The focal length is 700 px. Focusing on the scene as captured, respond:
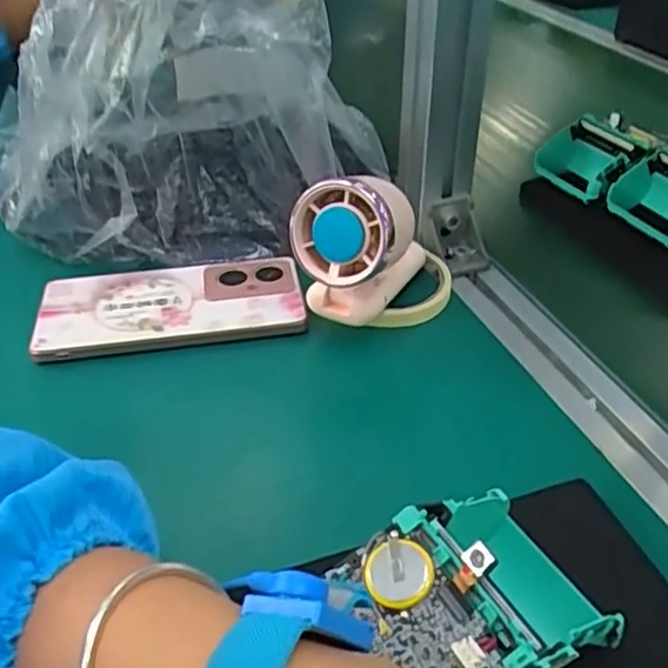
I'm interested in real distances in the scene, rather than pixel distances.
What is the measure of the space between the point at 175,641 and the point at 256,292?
0.960 feet

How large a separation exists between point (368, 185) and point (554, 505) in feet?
0.64

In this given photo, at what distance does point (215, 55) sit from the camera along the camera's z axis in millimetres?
451

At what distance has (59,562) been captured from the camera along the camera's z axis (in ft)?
0.70

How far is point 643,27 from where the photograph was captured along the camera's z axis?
3.117 ft

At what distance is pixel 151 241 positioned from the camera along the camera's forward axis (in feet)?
1.62

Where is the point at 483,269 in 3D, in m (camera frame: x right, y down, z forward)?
(0.105, -0.045, 0.492)

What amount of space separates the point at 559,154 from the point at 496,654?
46.8 cm

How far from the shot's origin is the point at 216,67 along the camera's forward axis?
1.547 feet

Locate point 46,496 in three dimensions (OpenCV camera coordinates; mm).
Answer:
(-92, 52, 225)

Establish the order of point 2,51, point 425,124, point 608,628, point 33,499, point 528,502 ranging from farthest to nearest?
point 2,51 → point 425,124 → point 528,502 → point 608,628 → point 33,499

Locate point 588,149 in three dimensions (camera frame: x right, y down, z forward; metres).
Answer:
(0.214, -0.155, 0.592)

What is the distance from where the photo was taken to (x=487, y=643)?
0.746 feet

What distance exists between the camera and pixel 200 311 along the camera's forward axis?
439mm

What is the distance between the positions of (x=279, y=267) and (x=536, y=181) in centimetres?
25.1

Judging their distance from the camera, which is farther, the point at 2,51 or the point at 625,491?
the point at 2,51

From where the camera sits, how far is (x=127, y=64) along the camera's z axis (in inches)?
16.47

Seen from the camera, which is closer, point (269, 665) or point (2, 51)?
point (269, 665)

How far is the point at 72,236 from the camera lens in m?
0.49

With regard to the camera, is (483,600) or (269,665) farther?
(483,600)

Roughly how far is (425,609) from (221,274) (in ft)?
0.94

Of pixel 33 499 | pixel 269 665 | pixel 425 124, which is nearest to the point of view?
pixel 269 665

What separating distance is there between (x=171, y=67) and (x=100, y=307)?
0.563 ft
